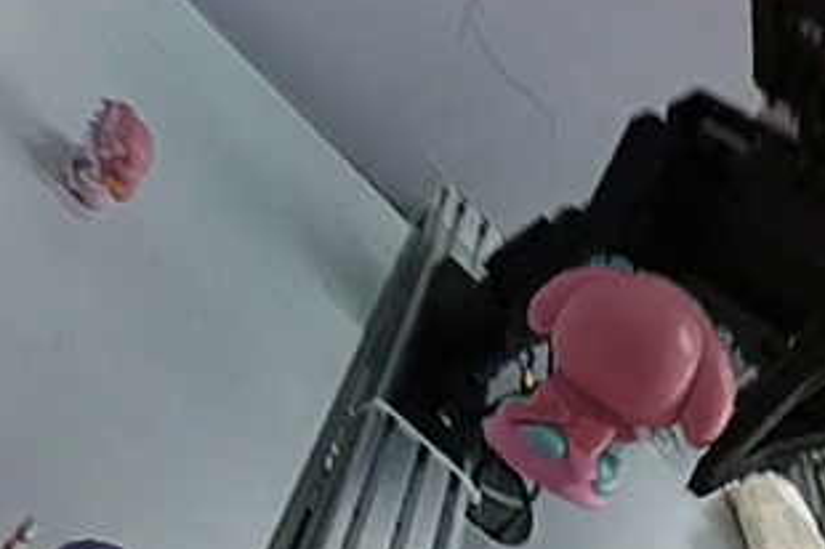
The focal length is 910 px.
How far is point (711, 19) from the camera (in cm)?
69.4
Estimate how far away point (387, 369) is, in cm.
60.3
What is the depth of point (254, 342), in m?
0.538
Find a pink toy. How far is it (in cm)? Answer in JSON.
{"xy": [640, 355], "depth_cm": 20.0}
